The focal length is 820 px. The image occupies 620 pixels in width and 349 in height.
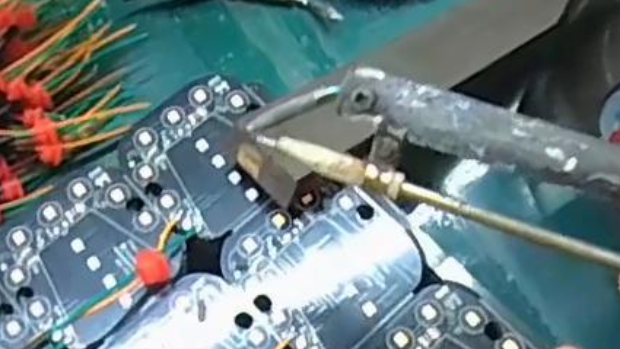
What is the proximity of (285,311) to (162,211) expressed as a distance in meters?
0.05

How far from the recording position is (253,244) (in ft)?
0.87

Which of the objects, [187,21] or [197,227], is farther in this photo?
[187,21]

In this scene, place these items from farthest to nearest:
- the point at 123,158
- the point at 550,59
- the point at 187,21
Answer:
the point at 187,21
the point at 550,59
the point at 123,158

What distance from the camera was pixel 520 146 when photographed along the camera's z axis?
0.18 meters

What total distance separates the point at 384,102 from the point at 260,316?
0.10 m

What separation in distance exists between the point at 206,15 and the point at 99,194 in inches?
5.46

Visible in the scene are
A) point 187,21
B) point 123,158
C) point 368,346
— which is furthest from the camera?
point 187,21

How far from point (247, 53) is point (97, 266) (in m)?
0.15

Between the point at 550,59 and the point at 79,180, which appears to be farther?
the point at 550,59

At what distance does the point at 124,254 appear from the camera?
10.38 inches

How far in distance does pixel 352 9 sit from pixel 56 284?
196mm

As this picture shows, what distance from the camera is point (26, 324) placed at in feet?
0.83

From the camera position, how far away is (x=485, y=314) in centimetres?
25.9

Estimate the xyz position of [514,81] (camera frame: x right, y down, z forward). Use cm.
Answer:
(8.0, -3.7, 33.0)

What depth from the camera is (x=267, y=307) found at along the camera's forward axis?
0.845 feet

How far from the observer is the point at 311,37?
14.89 inches

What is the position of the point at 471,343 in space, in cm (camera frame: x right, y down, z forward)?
(4.9, 5.2, 25.4)

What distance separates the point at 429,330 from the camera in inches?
10.04

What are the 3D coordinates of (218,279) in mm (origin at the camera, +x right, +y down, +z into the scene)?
(-29, 34, 261)

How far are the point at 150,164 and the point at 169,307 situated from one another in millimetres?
51

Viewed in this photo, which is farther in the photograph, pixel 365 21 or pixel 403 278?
pixel 365 21

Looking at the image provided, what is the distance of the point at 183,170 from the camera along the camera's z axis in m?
0.28
